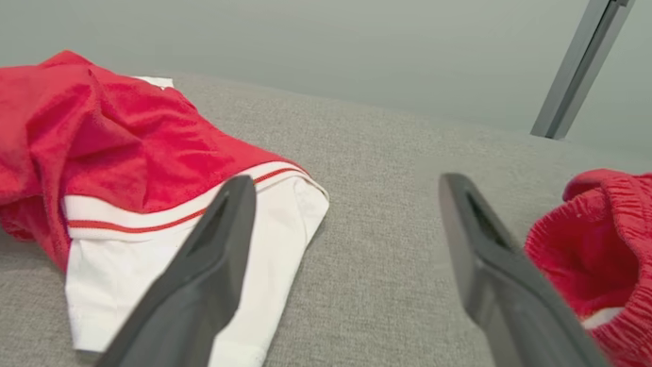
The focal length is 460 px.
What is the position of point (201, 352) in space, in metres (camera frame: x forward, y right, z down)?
(0.075, -0.019, 0.026)

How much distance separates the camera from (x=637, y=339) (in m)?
0.181

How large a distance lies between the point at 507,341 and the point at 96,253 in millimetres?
189

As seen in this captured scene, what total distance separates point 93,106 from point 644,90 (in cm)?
79.0

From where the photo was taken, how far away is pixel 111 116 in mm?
247

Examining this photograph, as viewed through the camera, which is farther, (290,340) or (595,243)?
(595,243)

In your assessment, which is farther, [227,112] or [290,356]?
[227,112]

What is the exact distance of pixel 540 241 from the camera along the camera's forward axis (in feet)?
0.819

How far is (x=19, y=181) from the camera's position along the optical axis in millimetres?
201

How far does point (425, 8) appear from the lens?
64.6 cm

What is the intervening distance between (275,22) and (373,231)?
1.617ft

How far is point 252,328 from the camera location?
0.198 metres

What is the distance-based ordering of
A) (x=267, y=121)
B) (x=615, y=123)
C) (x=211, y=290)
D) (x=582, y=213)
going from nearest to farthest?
1. (x=211, y=290)
2. (x=582, y=213)
3. (x=267, y=121)
4. (x=615, y=123)

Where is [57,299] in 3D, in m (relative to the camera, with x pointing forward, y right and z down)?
(0.215, -0.119, 0.051)

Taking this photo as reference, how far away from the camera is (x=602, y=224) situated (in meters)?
0.228

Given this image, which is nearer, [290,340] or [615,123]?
[290,340]

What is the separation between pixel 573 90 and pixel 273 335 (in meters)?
0.694

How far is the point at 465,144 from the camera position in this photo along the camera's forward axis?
39.6 cm

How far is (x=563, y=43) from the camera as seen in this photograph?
0.658m

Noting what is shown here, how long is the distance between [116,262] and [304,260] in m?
0.089

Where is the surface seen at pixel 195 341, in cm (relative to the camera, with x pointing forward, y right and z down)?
(7.3, -2.0, 2.4)

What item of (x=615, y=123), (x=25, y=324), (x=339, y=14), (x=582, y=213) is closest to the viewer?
(x=25, y=324)

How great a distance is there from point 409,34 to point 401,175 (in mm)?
408
